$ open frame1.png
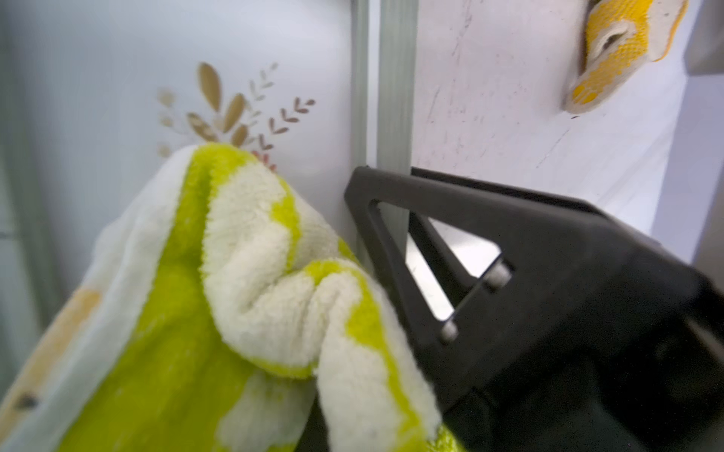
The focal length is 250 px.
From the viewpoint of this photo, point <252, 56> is 9.2 cm away.
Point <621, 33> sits 18.5 cm from the camera.
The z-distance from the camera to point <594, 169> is 25.1 cm.
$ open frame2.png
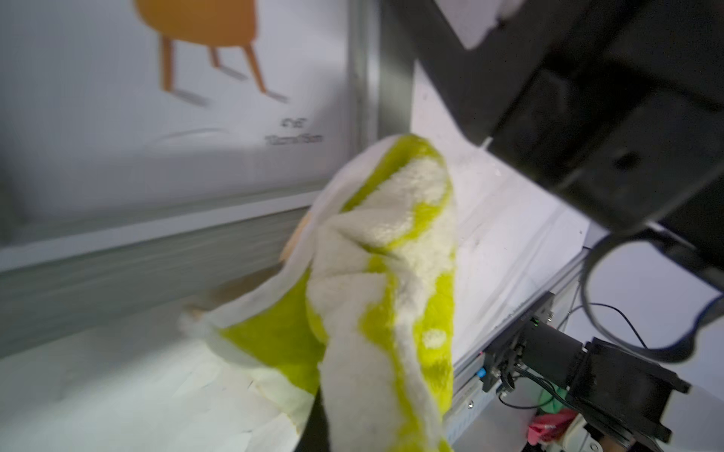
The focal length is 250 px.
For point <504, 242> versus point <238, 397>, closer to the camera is point <238, 397>.
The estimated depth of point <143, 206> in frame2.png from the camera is 7.7 cm.
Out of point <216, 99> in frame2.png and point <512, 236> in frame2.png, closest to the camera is point <216, 99> in frame2.png.
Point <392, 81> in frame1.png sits 10.9 cm from the camera.
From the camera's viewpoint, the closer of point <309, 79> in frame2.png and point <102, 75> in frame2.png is point <102, 75> in frame2.png.
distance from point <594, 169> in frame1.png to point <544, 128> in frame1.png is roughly 10.8 cm
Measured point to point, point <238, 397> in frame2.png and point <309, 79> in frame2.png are 13.3 cm apart.
